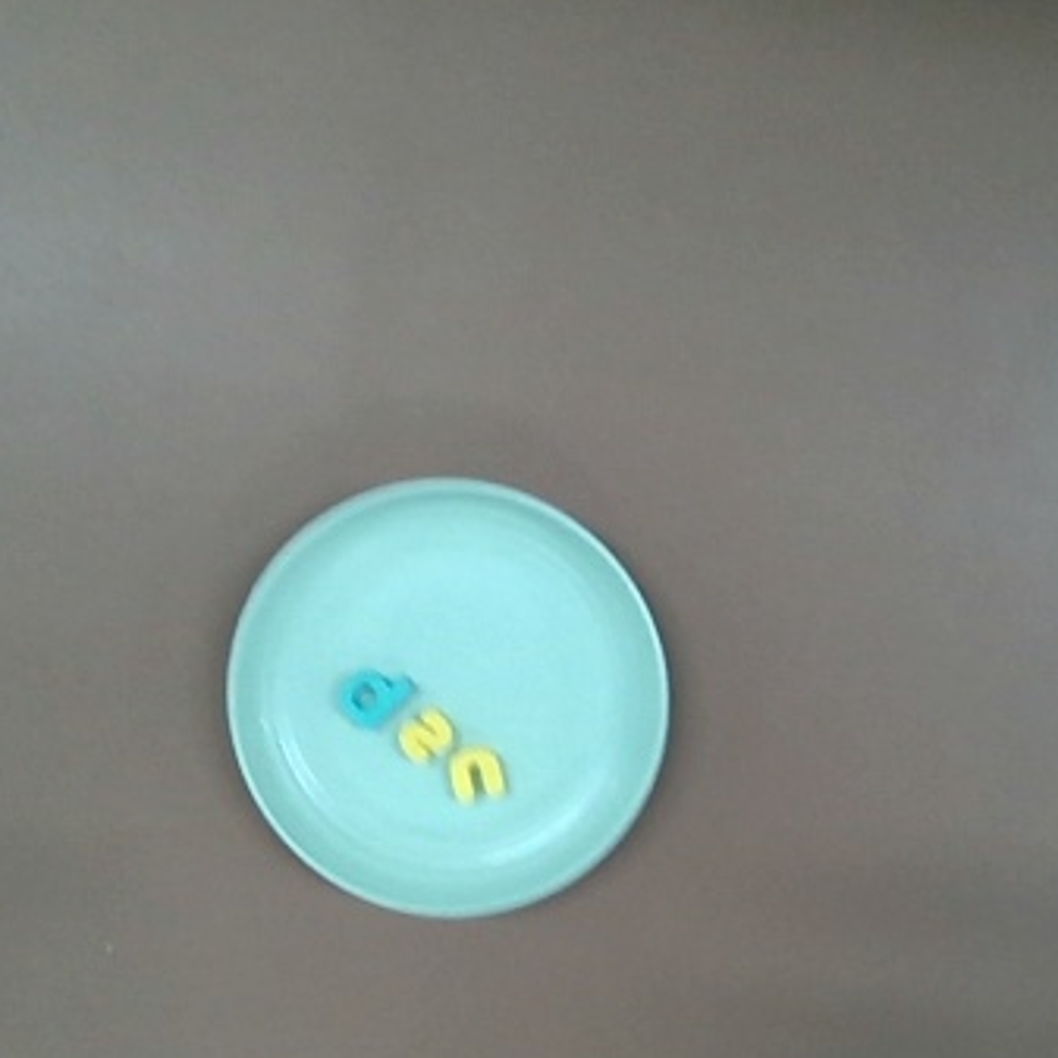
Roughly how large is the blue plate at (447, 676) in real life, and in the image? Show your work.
Physical size ≈ 19.9 cm
Edges: (227, 698), (667, 698)
Size in the image = 667 - 227 = 440 px
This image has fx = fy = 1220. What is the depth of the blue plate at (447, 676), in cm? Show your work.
Depth = focal length * physical size / size in the image = 1220 * 19.9 / 440 = 55.2 cm
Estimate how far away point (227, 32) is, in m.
0.530
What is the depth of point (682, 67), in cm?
52.8
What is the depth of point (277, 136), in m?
0.536
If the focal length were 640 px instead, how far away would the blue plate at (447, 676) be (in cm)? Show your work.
Depth = focal length * physical size / size in the image = 640 * 19.9 / 440 = 28.9 cm
